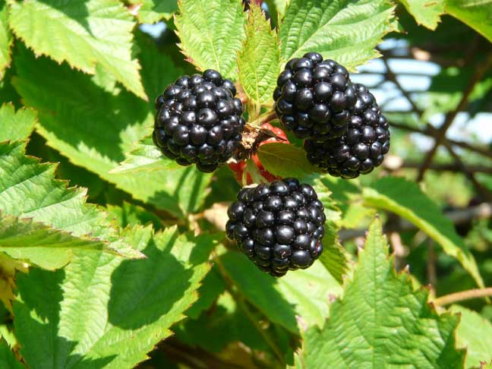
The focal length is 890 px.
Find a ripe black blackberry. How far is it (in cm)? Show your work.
Pixel: (199, 121)
Edges: (190, 164), (209, 69)
Apparent size = sqrt((209 - 190)**2 + (164 - 69)**2) = 97 px
Real size ~ 2.1 cm
Depth = focal length * real size / apparent size = 890 * 2.1 / 97 = 19.3 cm
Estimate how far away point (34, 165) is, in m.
0.207
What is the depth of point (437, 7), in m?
0.259
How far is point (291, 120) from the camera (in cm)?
19.9
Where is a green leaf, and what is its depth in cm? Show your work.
Pixel: (108, 125)
Edges: (17, 55), (202, 201)
Apparent size = sqrt((202 - 17)**2 + (201 - 55)**2) = 236 px
Real size ~ 7.1 cm
Depth = focal length * real size / apparent size = 890 * 7.1 / 236 = 26.8 cm
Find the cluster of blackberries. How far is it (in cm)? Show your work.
Pixel: (331, 116)
Edges: (287, 63), (373, 168)
Apparent size = sqrt((373 - 287)**2 + (168 - 63)**2) = 136 px
Real size ~ 3.0 cm
Depth = focal length * real size / apparent size = 890 * 3.0 / 136 = 19.6 cm
